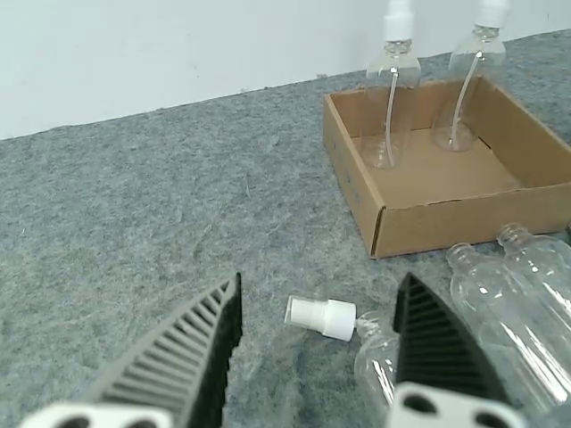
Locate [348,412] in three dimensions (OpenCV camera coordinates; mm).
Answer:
(36, 109, 225)

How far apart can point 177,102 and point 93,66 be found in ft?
0.31

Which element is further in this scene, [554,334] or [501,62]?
[501,62]

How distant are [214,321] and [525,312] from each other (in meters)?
0.24

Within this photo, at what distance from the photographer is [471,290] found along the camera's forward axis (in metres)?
0.28

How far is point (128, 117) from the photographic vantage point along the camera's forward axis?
1.531ft

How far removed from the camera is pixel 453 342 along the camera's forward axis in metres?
0.09

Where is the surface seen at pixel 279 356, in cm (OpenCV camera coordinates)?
(-0.3, 8.7, 25.0)

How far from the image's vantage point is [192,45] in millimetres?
440

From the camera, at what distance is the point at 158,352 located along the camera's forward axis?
89 mm

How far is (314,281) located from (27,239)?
241 mm

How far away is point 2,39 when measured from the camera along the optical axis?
383mm

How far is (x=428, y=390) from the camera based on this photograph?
0.248 ft

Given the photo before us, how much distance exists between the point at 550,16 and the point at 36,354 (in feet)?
2.28

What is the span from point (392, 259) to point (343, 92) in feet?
0.55

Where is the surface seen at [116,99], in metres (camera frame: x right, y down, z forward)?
(-0.189, -0.131, 0.454)

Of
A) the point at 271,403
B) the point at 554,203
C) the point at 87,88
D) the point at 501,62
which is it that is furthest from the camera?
the point at 87,88

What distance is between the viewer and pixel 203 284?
29.1cm

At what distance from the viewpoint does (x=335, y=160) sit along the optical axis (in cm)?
36.9

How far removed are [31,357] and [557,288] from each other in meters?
0.35

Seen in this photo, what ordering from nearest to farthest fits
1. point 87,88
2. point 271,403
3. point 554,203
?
point 271,403 < point 554,203 < point 87,88

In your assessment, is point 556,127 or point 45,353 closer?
point 45,353

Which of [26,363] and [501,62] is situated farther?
[501,62]
